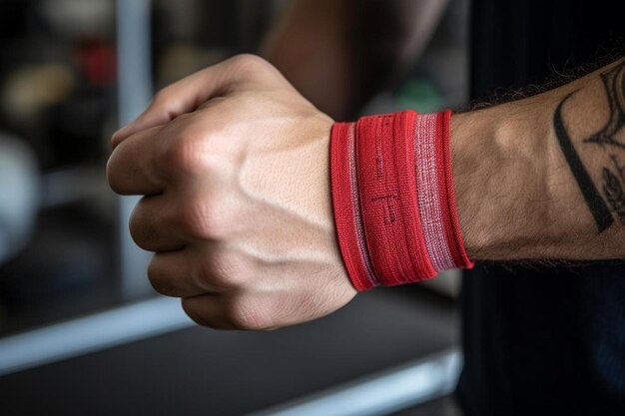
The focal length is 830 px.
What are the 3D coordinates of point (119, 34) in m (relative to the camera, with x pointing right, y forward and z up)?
(-0.55, 2.35, 0.49)

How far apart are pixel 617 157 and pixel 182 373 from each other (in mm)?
1596

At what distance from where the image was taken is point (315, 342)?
7.07ft

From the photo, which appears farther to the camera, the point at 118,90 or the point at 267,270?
the point at 118,90

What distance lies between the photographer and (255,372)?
204cm

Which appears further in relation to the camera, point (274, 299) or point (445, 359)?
point (445, 359)

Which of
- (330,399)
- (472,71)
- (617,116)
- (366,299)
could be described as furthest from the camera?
(366,299)

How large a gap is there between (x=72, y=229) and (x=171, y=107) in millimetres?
2111

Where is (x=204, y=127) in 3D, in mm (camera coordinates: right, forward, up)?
(-80, 609, 60)

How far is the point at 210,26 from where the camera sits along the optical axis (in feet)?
8.97

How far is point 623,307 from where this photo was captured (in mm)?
764

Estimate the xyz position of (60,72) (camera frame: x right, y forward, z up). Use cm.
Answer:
(-78, 254, 42)

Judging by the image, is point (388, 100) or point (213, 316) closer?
point (213, 316)

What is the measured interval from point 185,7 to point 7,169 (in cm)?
79

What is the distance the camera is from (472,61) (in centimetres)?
96

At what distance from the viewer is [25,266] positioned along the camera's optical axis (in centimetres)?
248

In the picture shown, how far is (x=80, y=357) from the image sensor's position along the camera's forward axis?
211cm

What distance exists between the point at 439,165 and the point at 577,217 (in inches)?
4.1

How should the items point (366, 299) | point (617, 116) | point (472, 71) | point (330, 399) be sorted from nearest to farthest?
point (617, 116) < point (472, 71) < point (330, 399) < point (366, 299)

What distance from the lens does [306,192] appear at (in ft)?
2.04

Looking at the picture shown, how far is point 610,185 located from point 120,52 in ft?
6.56

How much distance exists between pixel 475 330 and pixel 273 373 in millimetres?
1146

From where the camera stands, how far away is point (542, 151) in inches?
22.8
